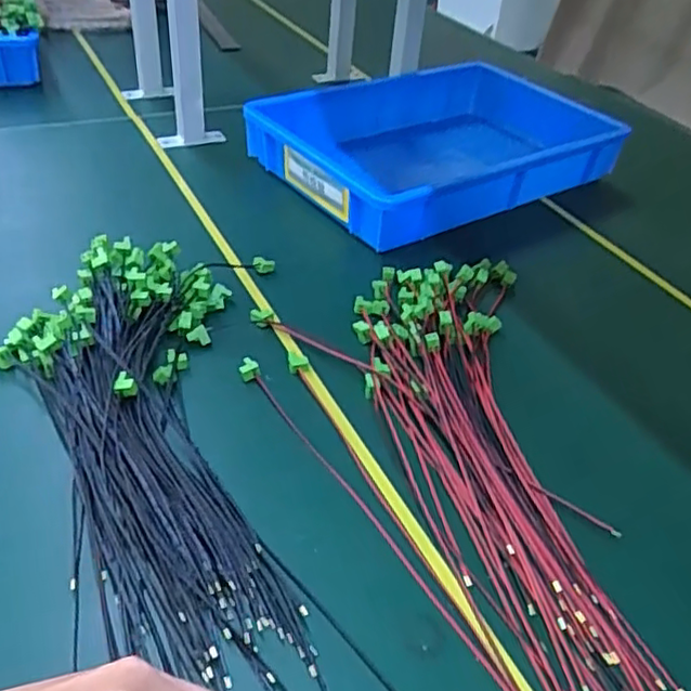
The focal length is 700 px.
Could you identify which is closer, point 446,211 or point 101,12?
point 446,211

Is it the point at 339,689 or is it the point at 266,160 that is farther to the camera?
the point at 266,160

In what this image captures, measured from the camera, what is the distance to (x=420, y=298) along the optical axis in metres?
0.663

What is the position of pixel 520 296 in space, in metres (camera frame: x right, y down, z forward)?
(0.184, -0.052, 0.734)

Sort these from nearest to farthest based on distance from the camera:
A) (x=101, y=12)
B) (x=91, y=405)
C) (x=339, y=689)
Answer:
(x=339, y=689) < (x=91, y=405) < (x=101, y=12)

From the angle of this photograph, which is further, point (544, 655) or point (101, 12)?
point (101, 12)

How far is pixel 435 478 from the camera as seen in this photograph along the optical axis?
0.523 meters

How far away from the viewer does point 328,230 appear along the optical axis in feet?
2.614

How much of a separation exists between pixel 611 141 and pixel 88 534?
76.2 centimetres

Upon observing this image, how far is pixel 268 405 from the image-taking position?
573 mm

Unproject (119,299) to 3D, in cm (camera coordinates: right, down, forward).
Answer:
(-20.0, -4.1, 61.6)

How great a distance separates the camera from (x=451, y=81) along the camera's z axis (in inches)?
40.60

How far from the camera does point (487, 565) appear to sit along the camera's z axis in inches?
18.45

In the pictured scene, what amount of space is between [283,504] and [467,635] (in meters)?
0.151

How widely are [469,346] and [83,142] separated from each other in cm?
58.3

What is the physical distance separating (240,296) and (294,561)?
0.961 feet

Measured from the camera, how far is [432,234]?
790mm

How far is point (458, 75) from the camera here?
103.2 cm

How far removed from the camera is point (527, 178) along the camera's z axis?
83.1 cm

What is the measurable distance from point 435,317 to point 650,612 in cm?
29.8

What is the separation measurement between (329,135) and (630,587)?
2.304ft

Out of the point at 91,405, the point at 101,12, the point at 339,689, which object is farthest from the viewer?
the point at 101,12

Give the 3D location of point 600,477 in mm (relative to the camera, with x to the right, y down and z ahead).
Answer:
(206, 106, 564)
